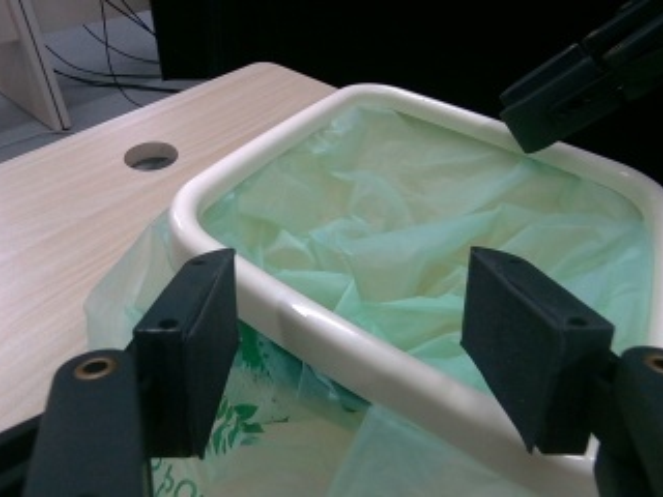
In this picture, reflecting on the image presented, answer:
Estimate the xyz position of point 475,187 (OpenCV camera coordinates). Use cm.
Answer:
(6.9, -2.9, 21.7)

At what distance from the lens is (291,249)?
0.621 feet

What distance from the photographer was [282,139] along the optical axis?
0.19 m

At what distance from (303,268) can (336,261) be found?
1.4cm

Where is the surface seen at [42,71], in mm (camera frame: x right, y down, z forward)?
(-950, -583, 1435)

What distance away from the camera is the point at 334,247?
193mm

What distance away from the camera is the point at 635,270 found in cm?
17.1

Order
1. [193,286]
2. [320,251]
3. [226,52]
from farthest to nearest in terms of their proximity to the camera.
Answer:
[226,52] → [320,251] → [193,286]

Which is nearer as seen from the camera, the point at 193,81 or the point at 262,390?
the point at 262,390

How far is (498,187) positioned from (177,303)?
6.99 inches

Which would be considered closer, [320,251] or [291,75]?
[320,251]

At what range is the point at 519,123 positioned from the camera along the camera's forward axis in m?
0.20

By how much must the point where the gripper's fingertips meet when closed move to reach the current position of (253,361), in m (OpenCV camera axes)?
(-0.029, 0.026, 0.019)

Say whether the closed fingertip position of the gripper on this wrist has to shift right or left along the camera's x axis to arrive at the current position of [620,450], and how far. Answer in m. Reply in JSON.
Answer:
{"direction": "right", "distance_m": 0.036}

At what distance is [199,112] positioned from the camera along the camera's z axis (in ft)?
1.60

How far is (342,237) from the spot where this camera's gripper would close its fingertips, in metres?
0.09

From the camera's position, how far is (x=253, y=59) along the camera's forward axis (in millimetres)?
1478

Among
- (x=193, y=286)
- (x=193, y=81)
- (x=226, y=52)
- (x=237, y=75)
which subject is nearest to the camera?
(x=193, y=286)

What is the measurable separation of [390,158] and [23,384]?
24.2 centimetres

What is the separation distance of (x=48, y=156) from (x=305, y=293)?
353 millimetres

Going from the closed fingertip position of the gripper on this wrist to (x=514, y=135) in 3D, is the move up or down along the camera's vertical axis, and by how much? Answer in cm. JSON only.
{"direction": "up", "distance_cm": 5.8}

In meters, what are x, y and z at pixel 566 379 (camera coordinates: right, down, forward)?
(0.037, 0.021, 0.071)

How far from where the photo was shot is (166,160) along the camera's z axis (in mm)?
421

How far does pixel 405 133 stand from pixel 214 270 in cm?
16.4

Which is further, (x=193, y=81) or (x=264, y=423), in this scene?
(x=193, y=81)

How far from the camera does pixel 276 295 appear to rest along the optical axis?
0.362 feet

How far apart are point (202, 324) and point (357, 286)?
0.12 meters
